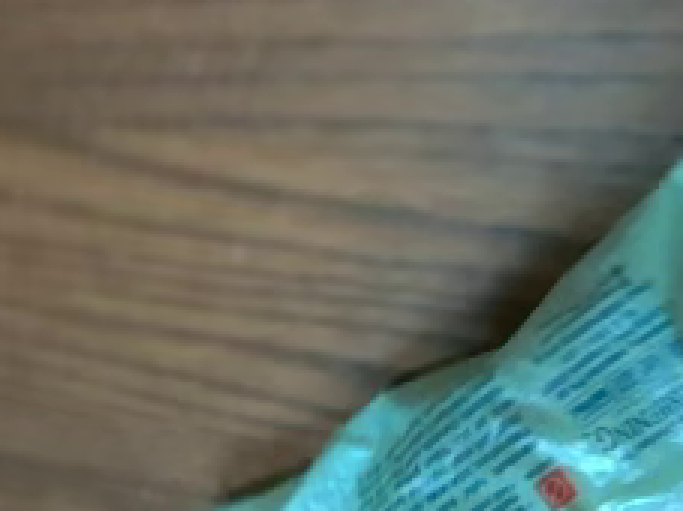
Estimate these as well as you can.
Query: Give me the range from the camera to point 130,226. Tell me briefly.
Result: I'd estimate 19.8 centimetres.
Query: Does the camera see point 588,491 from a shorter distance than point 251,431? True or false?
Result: true
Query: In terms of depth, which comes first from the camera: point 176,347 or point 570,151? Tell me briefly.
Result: Going with point 570,151.
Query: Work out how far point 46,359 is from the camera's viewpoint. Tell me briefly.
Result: I'd estimate 21.3 centimetres.
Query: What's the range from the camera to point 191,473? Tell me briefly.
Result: About 20.6 centimetres.
